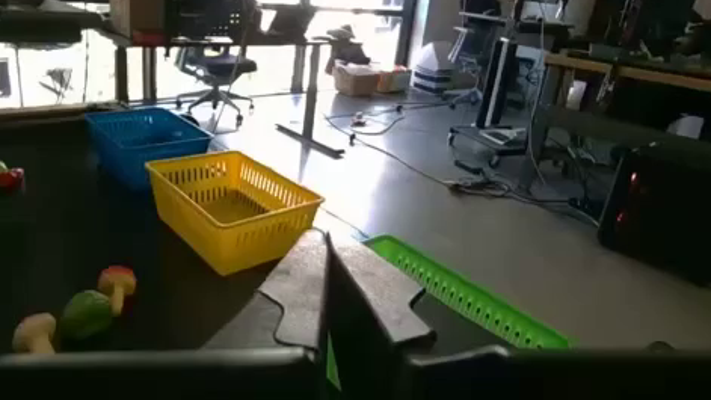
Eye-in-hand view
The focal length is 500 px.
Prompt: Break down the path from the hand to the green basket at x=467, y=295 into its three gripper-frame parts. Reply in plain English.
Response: Should be 11.3 cm to the right, 14.4 cm down and 19.1 cm forward.

